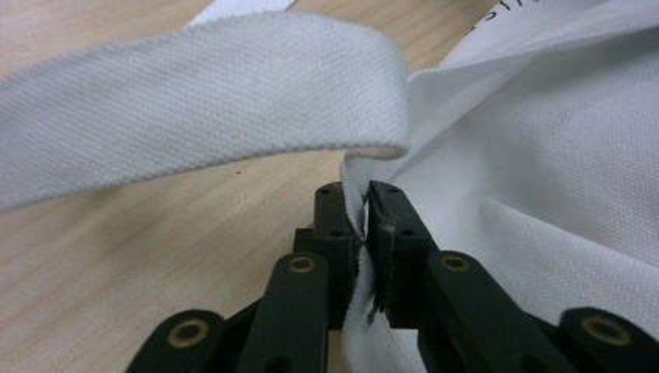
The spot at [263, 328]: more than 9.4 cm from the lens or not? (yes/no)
no

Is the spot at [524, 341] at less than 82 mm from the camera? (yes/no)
yes

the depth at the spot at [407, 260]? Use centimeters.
Estimated at 7.7 cm.

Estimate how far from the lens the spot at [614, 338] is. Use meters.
I'd estimate 0.055 m.

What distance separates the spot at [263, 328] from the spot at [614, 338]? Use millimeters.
Somewhere around 57 mm.

